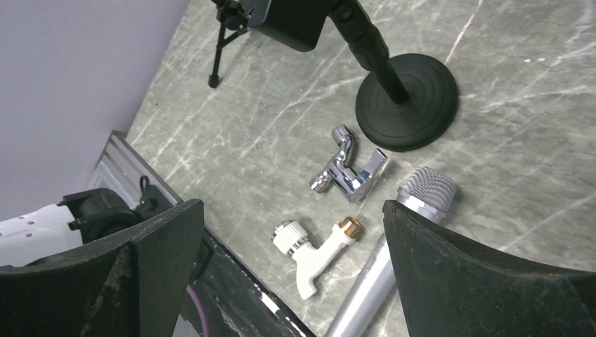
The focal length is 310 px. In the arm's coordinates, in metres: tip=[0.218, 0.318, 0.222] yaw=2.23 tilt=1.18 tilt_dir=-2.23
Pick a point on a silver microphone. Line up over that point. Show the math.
Silver microphone: at (427, 192)
Where the gripper would land: (402, 224)
Error right in the picture ≈ 0.035 m
Error up in the picture ≈ 0.025 m
Picture right, in the arm's axes = (cos(yaw), sin(yaw)) = (cos(2.23), sin(2.23)) = (-0.612, 0.790)
Picture up, in the arm's axes = (-sin(yaw), cos(yaw)) = (-0.790, -0.612)
Move = error right × picture right + error up × picture up = 0.035 × (-0.612, 0.790) + 0.025 × (-0.790, -0.612) = (-0.041, 0.012) m
Goal = tip + move = (0.218, 0.318) + (-0.041, 0.012) = (0.177, 0.330) m
Length of the move = √((-0.041)² + 0.012²) = 0.043 m
Lined up before moving (within 0.02 m)? 0.043 ≥ 0.02, so no
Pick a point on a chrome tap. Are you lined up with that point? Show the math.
Chrome tap: at (354, 184)
Where the gripper would land: (402, 224)
Error right in the picture ≈ -0.040 m
Error up in the picture ≈ 0.042 m
Picture right, in the arm's axes = (cos(yaw), sin(yaw)) = (cos(2.23), sin(2.23)) = (-0.612, 0.790)
Picture up, in the arm's axes = (-sin(yaw), cos(yaw)) = (-0.790, -0.612)
Move = error right × picture right + error up × picture up = -0.040 × (-0.612, 0.790) + 0.042 × (-0.790, -0.612) = (-0.009, -0.057) m
Goal = tip + move = (0.218, 0.318) + (-0.009, -0.057) = (0.209, 0.261) m
Length of the move = √((-0.009)² + (-0.057)²) = 0.058 m
Lined up (within 0.02 m)? 0.058 ≥ 0.02, so no
